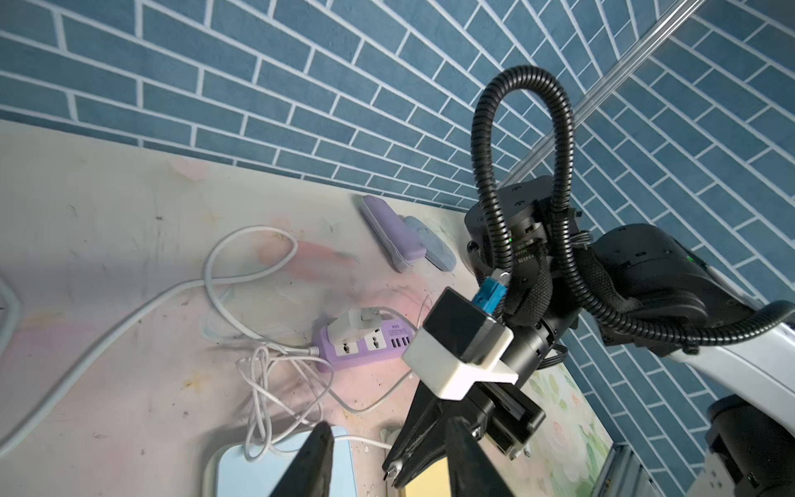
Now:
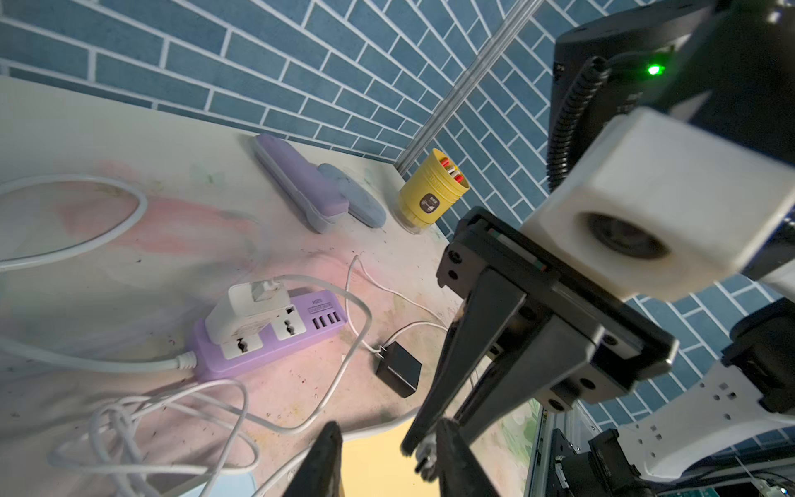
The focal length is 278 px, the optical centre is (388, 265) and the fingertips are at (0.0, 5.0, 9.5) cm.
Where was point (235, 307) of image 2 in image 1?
[351, 322]
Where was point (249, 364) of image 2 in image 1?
[349, 362]
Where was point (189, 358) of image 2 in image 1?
[315, 350]
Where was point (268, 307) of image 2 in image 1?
[368, 326]
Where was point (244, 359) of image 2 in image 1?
[347, 358]
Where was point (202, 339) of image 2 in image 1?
[325, 339]
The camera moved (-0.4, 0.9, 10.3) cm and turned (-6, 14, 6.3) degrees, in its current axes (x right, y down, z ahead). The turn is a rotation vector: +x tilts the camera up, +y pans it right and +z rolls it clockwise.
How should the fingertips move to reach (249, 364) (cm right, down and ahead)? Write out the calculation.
In image 1: (349, 362)
Lens distortion: small, but non-square pixels can throw off triangulation
Depth by eye ≈ 24.8 cm
Right of the camera ≈ -12.4 cm
Down from the camera ≈ 8.2 cm
Offset = (right, down, depth) - fingertips = (-12.4, 8.2, 24.8) - (0.0, 5.0, 9.5) = (-12.4, 3.2, 15.3) cm
Between the fingers? no
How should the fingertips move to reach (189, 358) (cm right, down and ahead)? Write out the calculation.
In image 1: (315, 350)
Lens distortion: small
With the camera's turn undone = (315, 350) rotated by (6, -14, -6.3) degrees = (249, 337)
Shift in x = 249 - 189 = 60 px
Pixels from centre = 249 - 388 = -139 px
Depth = (focal length × move right - pixels from centre × move ahead) / shift = (278 × (-0.4) - (-139) × 10.3) / 60 = (-111.2 - (-1431.7)) / 60 = 1320.5 / 60 = 22.0 cm
Right of the camera ≈ -15.8 cm
Down from the camera ≈ 6.8 cm
Offset = (right, down, depth) - fingertips = (-15.8, 6.8, 22.0) - (0.0, 5.0, 9.5) = (-15.8, 1.8, 12.5) cm
Between the fingers? no
